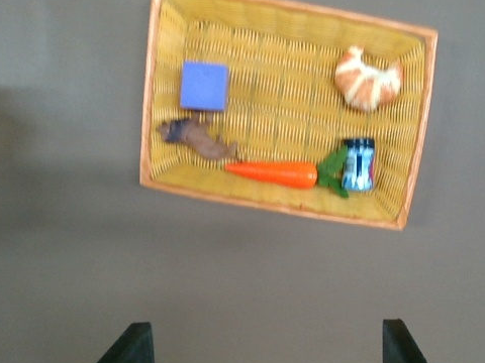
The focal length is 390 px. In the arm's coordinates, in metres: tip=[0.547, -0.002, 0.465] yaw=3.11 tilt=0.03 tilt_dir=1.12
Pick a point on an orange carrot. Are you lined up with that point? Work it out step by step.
Orange carrot: pixel (294, 174)
Where the gripper would land: (288, 181)
Offset right in the image ≈ 0.009 m
Offset up in the image ≈ 0.010 m
Image right, in the arm's axes = (cos(yaw), sin(yaw)) = (cos(3.11), sin(3.11)) = (-1.000, 0.032)
Image up, in the arm's axes = (-sin(yaw), cos(yaw)) = (-0.032, -1.000)
Move = offset right * image right + offset up * image up = 0.009 * (-1.000, 0.032) + 0.010 * (-0.032, -1.000) = (-0.009, -0.010) m
New position = tip + move = (0.547, -0.002) + (-0.009, -0.010) = (0.538, -0.012) m
Distance to move = sqrt((-0.009)^2 + (-0.010)^2) = 0.013 m
Lined up (within 0.02 m)? 0.013 < 0.02, so yes
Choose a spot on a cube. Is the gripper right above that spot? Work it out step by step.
Cube: pixel (204, 81)
Where the gripper would land: (288, 181)
Offset right in the image ≈ -0.113 m
Offset up in the image ≈ 0.147 m
Image right, in the arm's axes = (cos(yaw), sin(yaw)) = (cos(3.11), sin(3.11)) = (-1.000, 0.032)
Image up, in the arm's axes = (-sin(yaw), cos(yaw)) = (-0.032, -1.000)
Move = offset right * image right + offset up * image up = -0.113 * (-1.000, 0.032) + 0.147 * (-0.032, -1.000) = (0.108, -0.151) m
New position = tip + move = (0.547, -0.002) + (0.108, -0.151) = (0.655, -0.153) m
Distance to move = sqrt(0.108^2 + (-0.151)^2) = 0.186 m
Lined up (within 0.02 m)? 0.186 >= 0.02, so no
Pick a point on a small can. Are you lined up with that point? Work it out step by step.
Small can: pixel (359, 164)
Where the gripper would land: (288, 181)
Offset right in the image ≈ 0.104 m
Offset up in the image ≈ 0.025 m
Image right, in the arm's axes = (cos(yaw), sin(yaw)) = (cos(3.11), sin(3.11)) = (-1.000, 0.032)
Image up, in the arm's axes = (-sin(yaw), cos(yaw)) = (-0.032, -1.000)
Move = offset right * image right + offset up * image up = 0.104 * (-1.000, 0.032) + 0.025 * (-0.032, -1.000) = (-0.105, -0.022) m
New position = tip + move = (0.547, -0.002) + (-0.105, -0.022) = (0.442, -0.024) m
Distance to move = sqrt((-0.105)^2 + (-0.022)^2) = 0.107 m
Lined up (within 0.02 m)? 0.107 >= 0.02, so no
